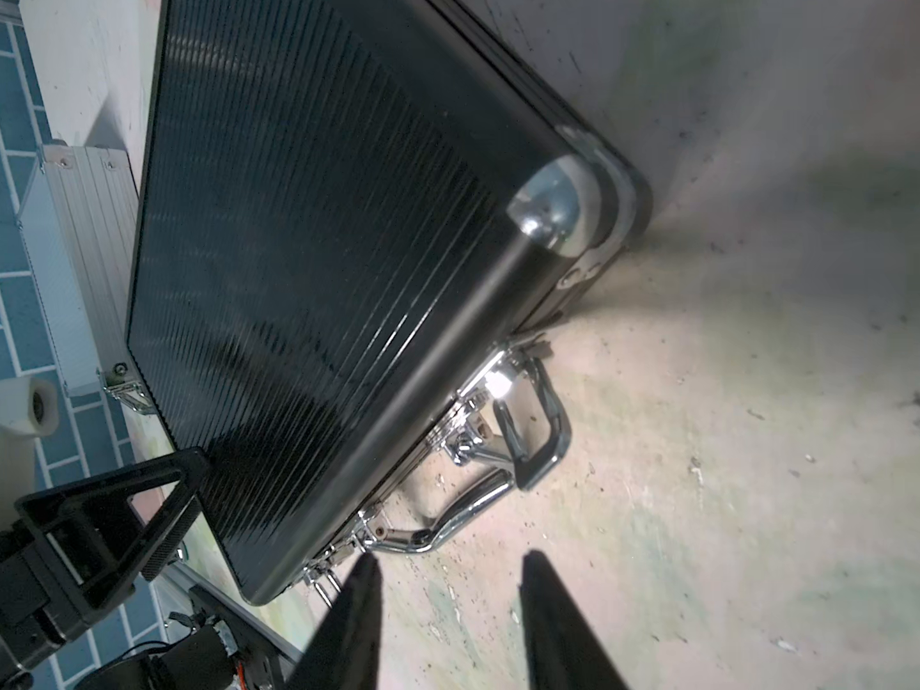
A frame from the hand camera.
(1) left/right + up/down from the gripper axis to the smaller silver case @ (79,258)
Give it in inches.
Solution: left: 12.4 in / down: 1.5 in
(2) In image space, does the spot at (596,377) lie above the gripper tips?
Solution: yes
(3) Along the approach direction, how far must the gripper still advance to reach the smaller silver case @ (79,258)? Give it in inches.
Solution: 11.5 in
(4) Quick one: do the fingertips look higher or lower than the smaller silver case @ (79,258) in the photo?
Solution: lower
